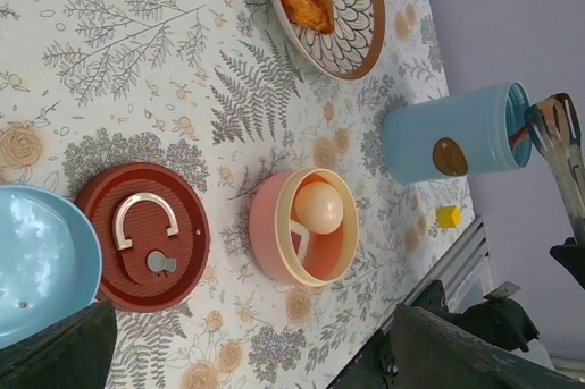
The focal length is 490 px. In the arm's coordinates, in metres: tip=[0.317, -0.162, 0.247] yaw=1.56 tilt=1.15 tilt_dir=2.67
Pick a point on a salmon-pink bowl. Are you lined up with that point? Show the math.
Salmon-pink bowl: at (320, 267)
Where the gripper would land if it went straight down: (6, 304)
Offset right in the picture ≈ 0.291 m
Offset up in the picture ≈ 0.036 m
Picture right, in the arm's axes = (cos(yaw), sin(yaw)) = (cos(1.56), sin(1.56)) = (0.011, 1.000)
Picture up, in the arm's axes = (-sin(yaw), cos(yaw)) = (-1.000, 0.011)
Move = offset right × picture right + offset up × picture up = 0.291 × (0.011, 1.000) + 0.036 × (-1.000, 0.011) = (-0.033, 0.291) m
Goal = tip + move = (0.317, -0.162) + (-0.033, 0.291) = (0.284, 0.129) m
Length of the move = √((-0.033)² + 0.291²) = 0.293 m
Lined up (within 0.02 m)? 0.293 ≥ 0.02, so no
